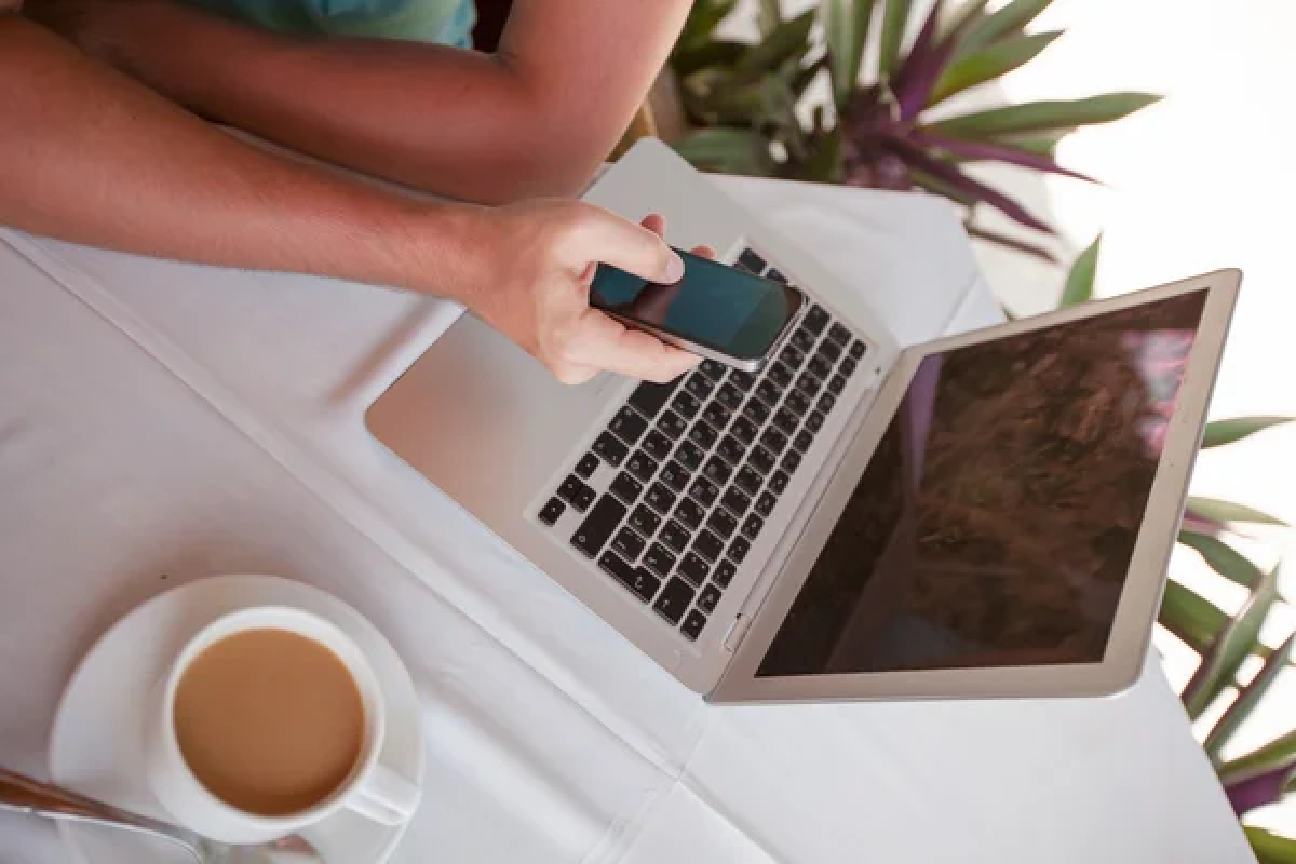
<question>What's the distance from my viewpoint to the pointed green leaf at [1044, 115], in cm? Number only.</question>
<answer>112.7</answer>
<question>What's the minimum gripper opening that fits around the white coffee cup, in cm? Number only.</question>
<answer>9.4</answer>
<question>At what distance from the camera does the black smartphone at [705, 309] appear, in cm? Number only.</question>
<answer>65.0</answer>
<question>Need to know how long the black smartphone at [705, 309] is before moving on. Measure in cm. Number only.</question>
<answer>9.7</answer>
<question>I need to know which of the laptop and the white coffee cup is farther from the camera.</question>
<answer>laptop</answer>
